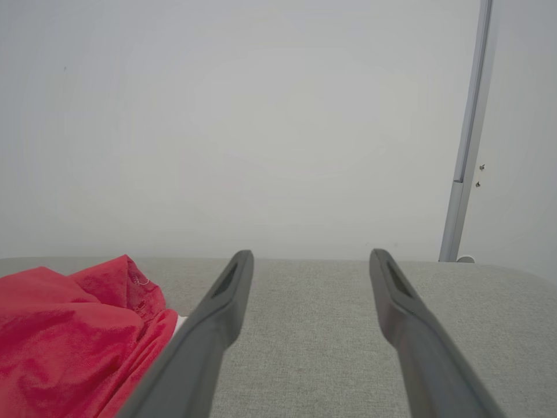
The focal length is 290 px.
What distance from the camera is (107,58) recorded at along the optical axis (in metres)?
0.57

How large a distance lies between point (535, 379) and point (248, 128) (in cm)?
55.5

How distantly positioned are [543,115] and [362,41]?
425 millimetres

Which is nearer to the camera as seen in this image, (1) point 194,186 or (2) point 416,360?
(2) point 416,360

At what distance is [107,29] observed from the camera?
55.4cm

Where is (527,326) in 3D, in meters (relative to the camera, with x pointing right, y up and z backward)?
(0.288, -0.137, -0.303)

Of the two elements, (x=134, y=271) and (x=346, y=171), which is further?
(x=346, y=171)

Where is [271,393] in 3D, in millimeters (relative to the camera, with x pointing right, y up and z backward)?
(-7, -167, -260)

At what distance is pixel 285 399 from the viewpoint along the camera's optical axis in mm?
254

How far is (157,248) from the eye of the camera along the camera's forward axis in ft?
2.31

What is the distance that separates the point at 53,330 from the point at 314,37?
0.55 metres

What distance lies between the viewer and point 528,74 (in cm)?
52.6

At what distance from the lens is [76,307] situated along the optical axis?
25.1 centimetres

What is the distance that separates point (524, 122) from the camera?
1.829 feet

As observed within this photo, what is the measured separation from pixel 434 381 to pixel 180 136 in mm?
622

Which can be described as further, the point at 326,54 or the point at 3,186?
the point at 3,186

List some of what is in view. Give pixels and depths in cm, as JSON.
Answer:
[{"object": "garment", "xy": [33, 337], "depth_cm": 23.2}]

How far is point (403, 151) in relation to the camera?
557 millimetres
